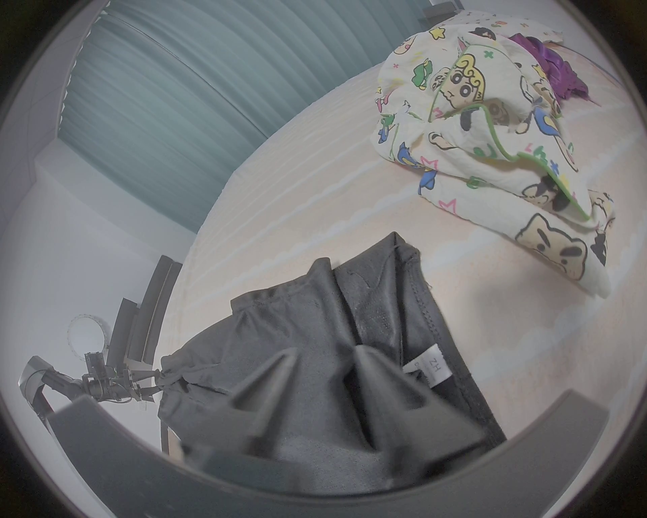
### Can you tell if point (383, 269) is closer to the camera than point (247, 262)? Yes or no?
Yes.

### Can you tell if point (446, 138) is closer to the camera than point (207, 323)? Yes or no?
Yes.

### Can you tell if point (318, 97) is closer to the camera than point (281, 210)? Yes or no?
No.

